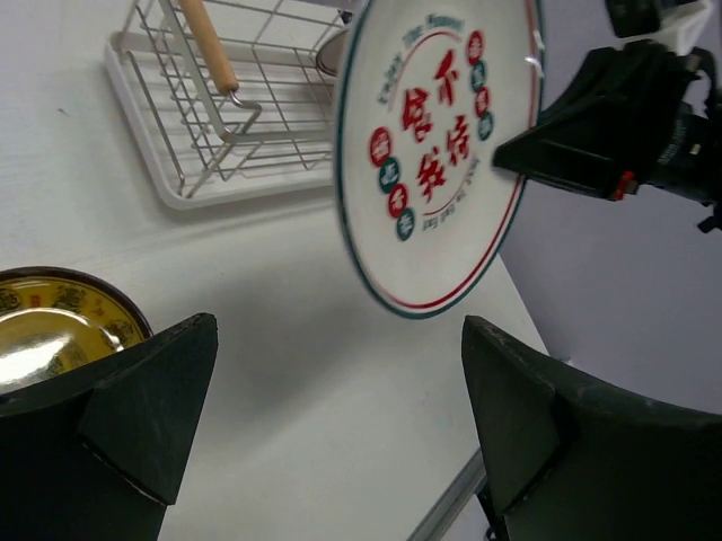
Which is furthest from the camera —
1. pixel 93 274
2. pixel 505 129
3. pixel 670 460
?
pixel 93 274

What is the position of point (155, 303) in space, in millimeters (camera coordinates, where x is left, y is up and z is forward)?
(174, -26, 388)

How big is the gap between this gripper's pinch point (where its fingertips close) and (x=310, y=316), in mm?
345

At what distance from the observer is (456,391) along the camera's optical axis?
0.605 meters

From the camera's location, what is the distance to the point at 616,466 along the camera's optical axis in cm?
6.0

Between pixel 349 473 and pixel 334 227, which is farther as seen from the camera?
pixel 334 227

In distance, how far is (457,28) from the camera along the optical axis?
0.223m

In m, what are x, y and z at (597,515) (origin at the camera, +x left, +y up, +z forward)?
(-0.038, -0.038, 0.069)

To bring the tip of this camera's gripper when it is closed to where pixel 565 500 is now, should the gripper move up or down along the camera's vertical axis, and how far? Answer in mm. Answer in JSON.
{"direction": "down", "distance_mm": 22}

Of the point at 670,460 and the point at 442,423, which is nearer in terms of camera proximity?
the point at 670,460

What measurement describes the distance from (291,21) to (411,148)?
1.717 ft

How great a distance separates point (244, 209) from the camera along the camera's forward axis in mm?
480

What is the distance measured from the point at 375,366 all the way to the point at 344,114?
0.390 m

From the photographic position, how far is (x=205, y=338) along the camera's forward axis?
0.456 ft

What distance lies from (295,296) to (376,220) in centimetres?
28.9

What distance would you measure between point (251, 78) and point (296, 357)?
339 mm

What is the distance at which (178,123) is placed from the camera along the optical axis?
429mm

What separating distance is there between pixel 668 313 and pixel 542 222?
24.5cm

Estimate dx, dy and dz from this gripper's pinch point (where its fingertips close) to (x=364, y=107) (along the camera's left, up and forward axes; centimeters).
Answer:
(-1.1, 8.8, 3.9)

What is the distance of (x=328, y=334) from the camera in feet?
1.636

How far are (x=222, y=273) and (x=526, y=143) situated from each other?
298mm

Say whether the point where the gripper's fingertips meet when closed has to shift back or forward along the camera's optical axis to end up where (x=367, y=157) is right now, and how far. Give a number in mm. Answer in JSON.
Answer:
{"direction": "forward", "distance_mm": 49}

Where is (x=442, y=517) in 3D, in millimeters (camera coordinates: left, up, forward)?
(-106, -285, 515)

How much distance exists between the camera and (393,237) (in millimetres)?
228

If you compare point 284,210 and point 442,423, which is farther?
point 442,423

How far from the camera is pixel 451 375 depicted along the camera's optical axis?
1.997 ft

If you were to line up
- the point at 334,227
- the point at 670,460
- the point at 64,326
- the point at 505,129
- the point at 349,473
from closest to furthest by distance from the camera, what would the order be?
the point at 670,460 → the point at 505,129 → the point at 64,326 → the point at 349,473 → the point at 334,227
